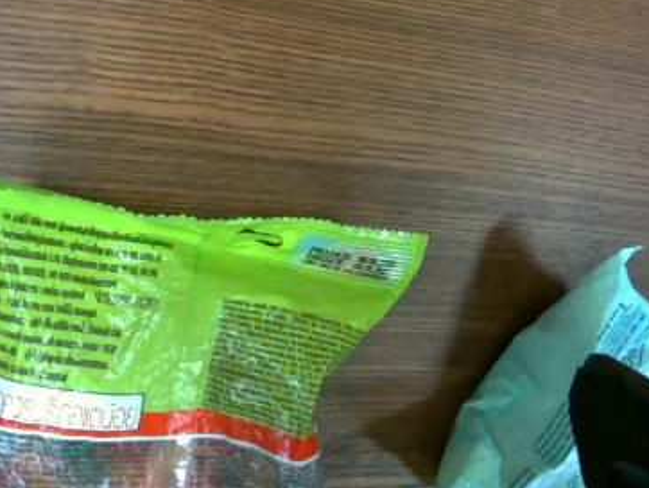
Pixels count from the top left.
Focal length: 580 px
Along the image's vertical axis, the pale teal plastic packet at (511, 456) is displaced from the green snack bag at (173, 325) in this direction: down.
Which way the green snack bag at (173, 325) moves to reach the pale teal plastic packet, left or right in the image: right.
